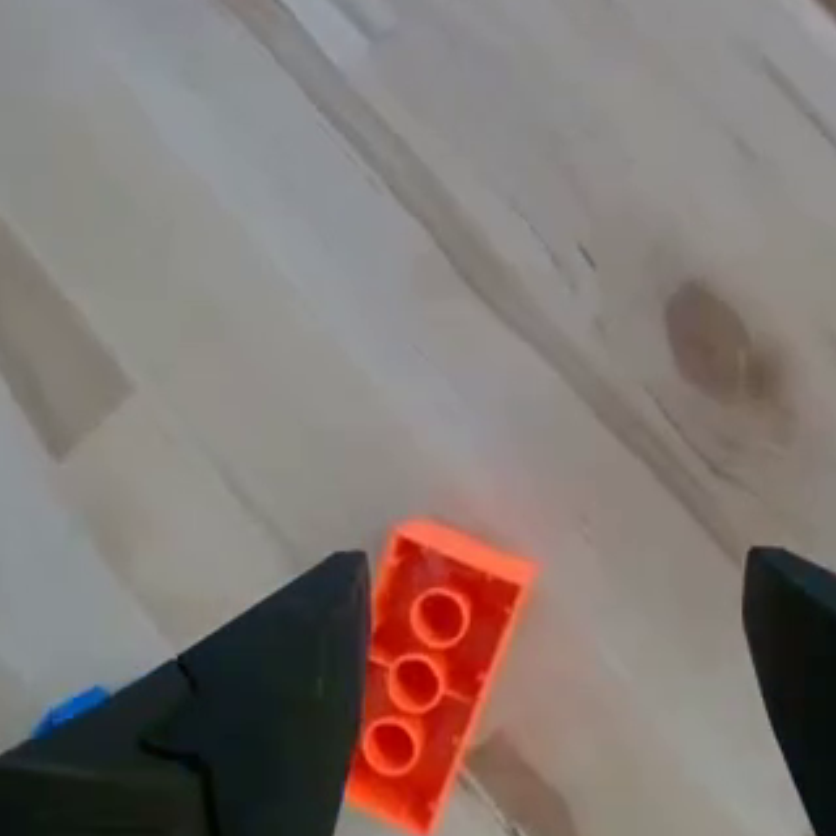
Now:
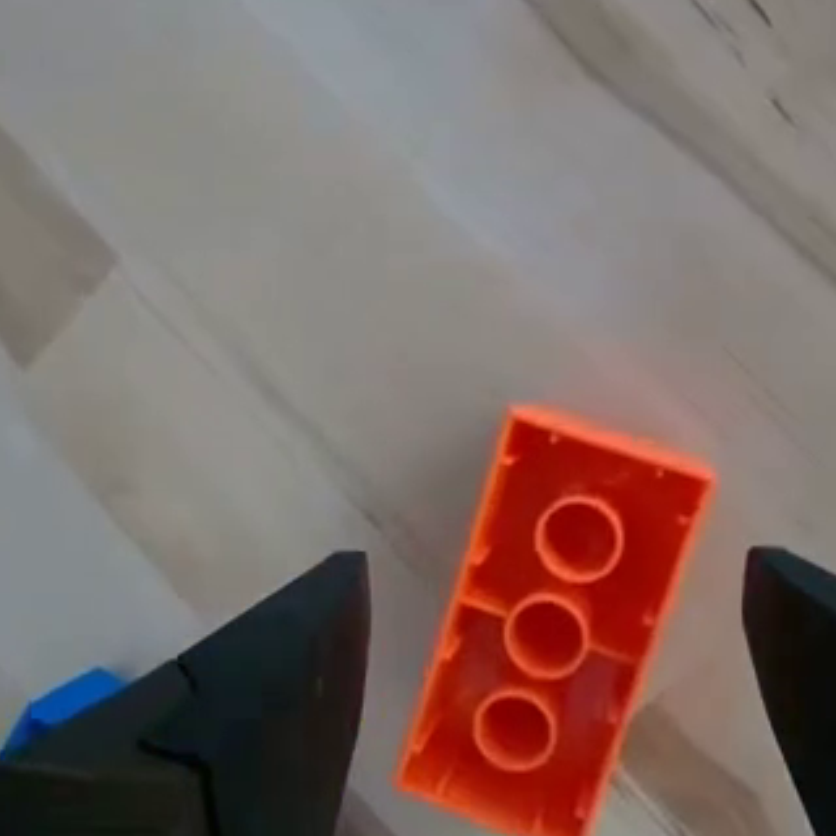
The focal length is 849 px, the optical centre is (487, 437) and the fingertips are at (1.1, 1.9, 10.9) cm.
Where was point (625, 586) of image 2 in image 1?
[468, 652]
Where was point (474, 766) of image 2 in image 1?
[364, 771]
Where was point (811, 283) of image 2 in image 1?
[613, 445]
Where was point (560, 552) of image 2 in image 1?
[426, 626]
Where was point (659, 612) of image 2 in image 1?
[488, 672]
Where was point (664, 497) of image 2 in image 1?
[494, 594]
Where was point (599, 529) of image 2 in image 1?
[452, 612]
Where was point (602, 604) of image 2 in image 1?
[453, 663]
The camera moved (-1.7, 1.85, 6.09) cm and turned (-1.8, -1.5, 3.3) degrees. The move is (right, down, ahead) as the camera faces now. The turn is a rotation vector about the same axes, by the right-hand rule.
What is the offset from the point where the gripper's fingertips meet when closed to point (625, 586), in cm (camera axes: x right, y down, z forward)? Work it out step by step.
Match in image 1: (468, 652)
Lens distortion: small
With the camera's turn undone = (468, 652) rotated by (1.8, 1.5, -3.3) degrees = (502, 624)
Shift in x = 502 - 625 = -123 px
Pixels from centre = 502 - 487 = 15 px
Depth = (focal length × move right - pixels from centre × move ahead) / shift = (849 × (-1.7) - 15 × 6.09) / (-123) = (-1443.3 - 91.35) / (-123) = -1534.65 / (-123) = 12.5 cm
Right of the camera = (x - centre x) × depth / focal length = (625 - 487) × 12.5 / 849 = 2.0 cm
Down from the camera = (y - centre y) × depth / focal length = (586 - 437) × 12.5 / 849 = 2.2 cm
From the fingertips = (right, down, depth) - fingertips = (2.0, 2.2, 12.5) - (1.1, 1.9, 10.9) = (0.9, 0.3, 1.6) cm
If I closed now, would that point be between the fingertips? maybe
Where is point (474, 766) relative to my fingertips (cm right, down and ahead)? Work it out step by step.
Match in image 1: (364, 771)
Lens distortion: small
With the camera's turn undone = (364, 771) rotated by (1.8, 1.5, -3.3) degrees = (406, 745)
Shift in x = 406 - 474 = -68 px
Pixels from centre = 406 - 487 = -81 px
Depth = (focal length × move right - pixels from centre × move ahead) / shift = (849 × (-1.7) - (-81) × 6.09) / (-68) = (-1443.3 - (-493.29)) / (-68) = -950.01 / (-68) = 14.0 cm
Right of the camera = (x - centre x) × depth / focal length = (474 - 487) × 14.0 / 849 = -0.2 cm
Down from the camera = (y - centre y) × depth / focal length = (766 - 437) × 14.0 / 849 = 5.4 cm
From the fingertips = (right, down, depth) - fingertips = (-0.2, 5.4, 14.0) - (1.1, 1.9, 10.9) = (-1.3, 3.5, 3.1) cm
If I closed now, would that point be between the fingertips? no
